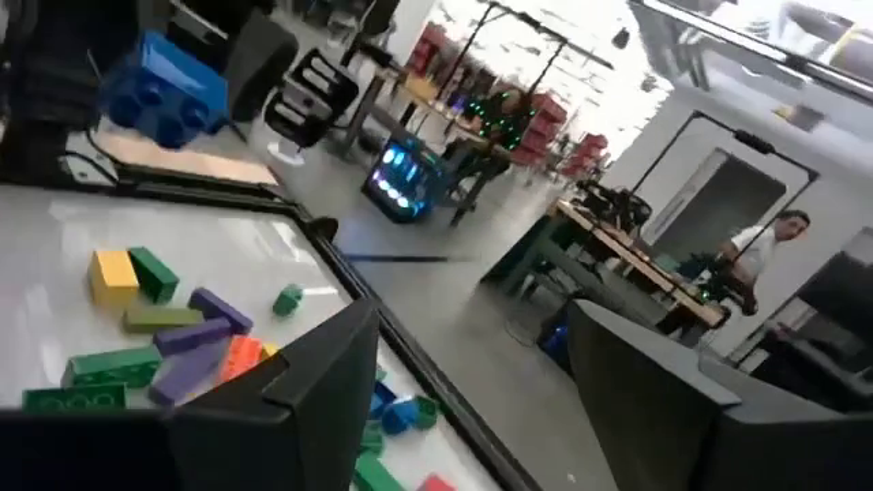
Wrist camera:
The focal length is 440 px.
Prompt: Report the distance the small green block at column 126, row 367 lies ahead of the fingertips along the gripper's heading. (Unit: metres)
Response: 0.218 m

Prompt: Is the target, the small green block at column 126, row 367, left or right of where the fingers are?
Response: left

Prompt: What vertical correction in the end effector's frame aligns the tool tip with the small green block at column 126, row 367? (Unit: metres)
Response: down: 0.174 m

